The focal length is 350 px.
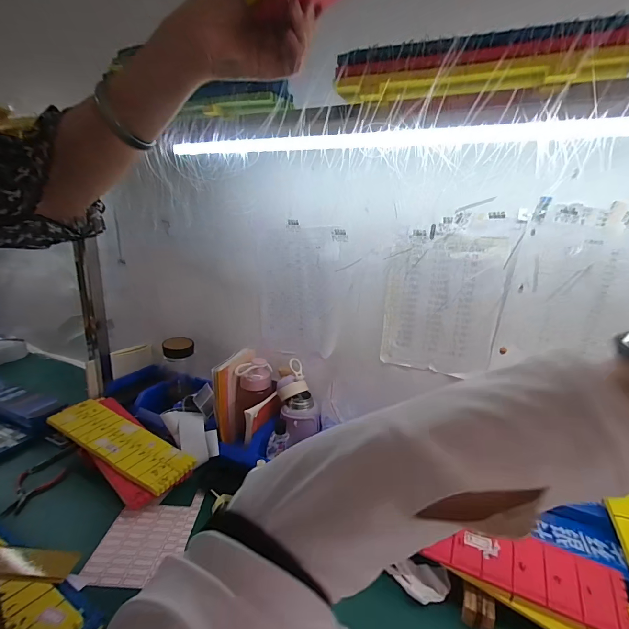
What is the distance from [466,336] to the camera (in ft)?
2.192

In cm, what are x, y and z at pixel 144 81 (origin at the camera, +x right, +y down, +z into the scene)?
(-17.4, -23.9, 35.5)

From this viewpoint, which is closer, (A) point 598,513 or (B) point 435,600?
(B) point 435,600

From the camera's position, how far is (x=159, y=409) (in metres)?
0.868

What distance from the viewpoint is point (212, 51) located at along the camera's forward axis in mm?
311

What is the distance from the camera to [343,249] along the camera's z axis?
736 mm

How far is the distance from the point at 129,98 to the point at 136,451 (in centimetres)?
64.3

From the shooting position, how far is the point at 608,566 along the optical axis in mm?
508

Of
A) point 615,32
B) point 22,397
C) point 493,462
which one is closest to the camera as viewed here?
point 493,462

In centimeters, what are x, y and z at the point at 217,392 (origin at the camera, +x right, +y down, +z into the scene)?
(-20.8, 16.7, 74.3)

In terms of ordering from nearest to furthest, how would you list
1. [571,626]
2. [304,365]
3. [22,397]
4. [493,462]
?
[493,462] < [571,626] < [304,365] < [22,397]

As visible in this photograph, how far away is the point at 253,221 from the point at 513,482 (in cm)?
72.6

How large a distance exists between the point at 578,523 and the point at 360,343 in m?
0.477

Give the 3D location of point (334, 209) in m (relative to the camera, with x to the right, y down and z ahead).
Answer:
(0.041, -0.218, 0.723)

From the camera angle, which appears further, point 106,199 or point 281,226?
point 106,199

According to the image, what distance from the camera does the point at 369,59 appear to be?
46.0 centimetres

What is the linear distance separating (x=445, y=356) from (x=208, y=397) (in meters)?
0.536

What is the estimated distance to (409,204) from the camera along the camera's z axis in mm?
664

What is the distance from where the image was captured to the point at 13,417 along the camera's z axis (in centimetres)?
82.9

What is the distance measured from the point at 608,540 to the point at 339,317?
0.581 m

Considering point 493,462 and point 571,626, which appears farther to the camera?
point 571,626

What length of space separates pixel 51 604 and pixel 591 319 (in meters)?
0.911

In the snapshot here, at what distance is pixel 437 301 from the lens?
0.681 m
